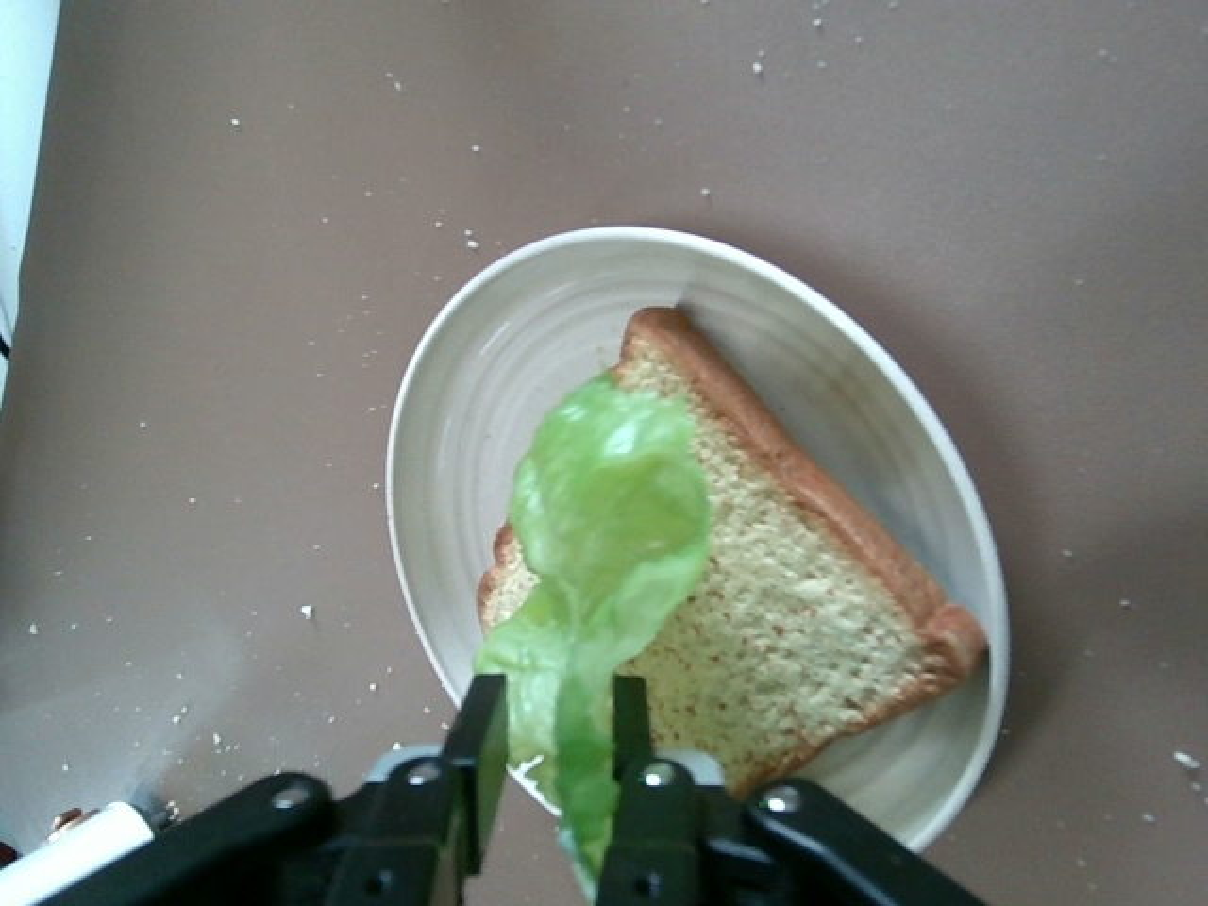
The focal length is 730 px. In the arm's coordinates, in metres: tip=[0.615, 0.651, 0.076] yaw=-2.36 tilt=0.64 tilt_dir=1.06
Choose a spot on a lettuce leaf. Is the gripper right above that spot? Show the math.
Lettuce leaf: at (610, 495)
Where the gripper would land: (560, 722)
Gap right in the image: about 0.005 m
Gap up in the image: about 0.051 m
Image right, in the arm's axes = (cos(yaw), sin(yaw)) = (cos(-2.36), sin(-2.36)) = (-0.710, -0.704)
Image up, in the arm's axes = (-sin(yaw), cos(yaw)) = (0.704, -0.710)
Move = gap right * image right + gap up * image up = 0.005 * (-0.710, -0.704) + 0.051 * (0.704, -0.710) = (0.032, -0.040) m
Goal = tip + move = (0.615, 0.651) + (0.032, -0.040) = (0.647, 0.611) m
Length of the move = sqrt(0.032^2 + (-0.040)^2) = 0.051 m
Lined up (within 0.02 m)? 0.051 >= 0.02, so no
